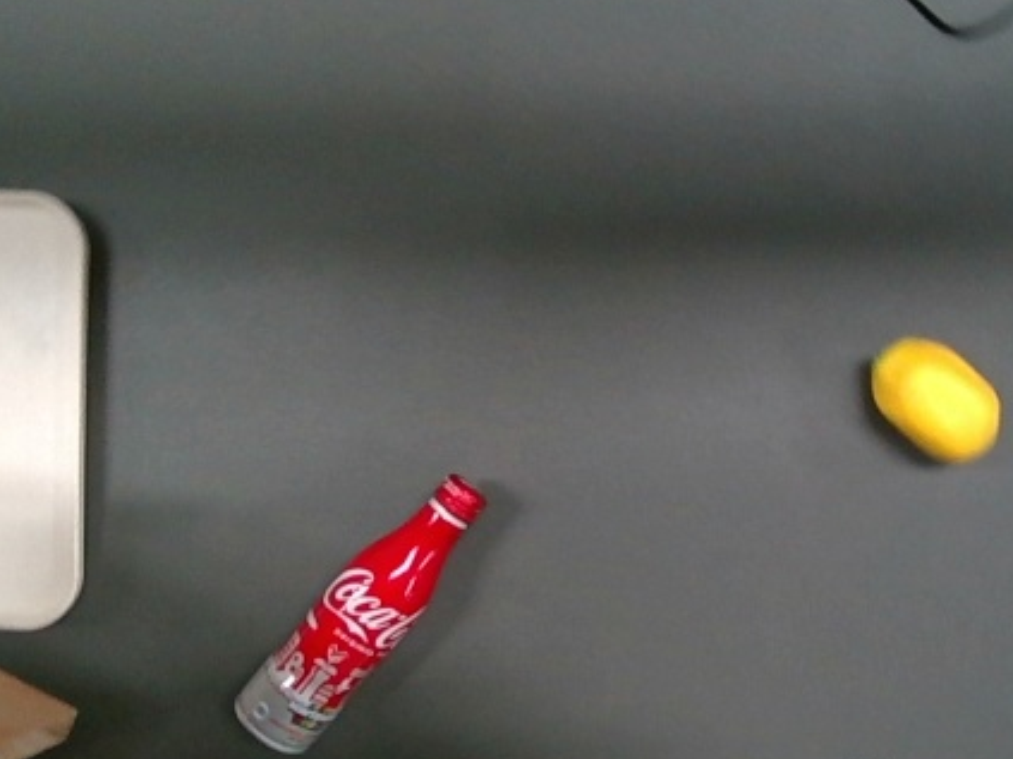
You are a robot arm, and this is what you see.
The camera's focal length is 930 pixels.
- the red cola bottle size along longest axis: 196mm
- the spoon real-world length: Not in this picture
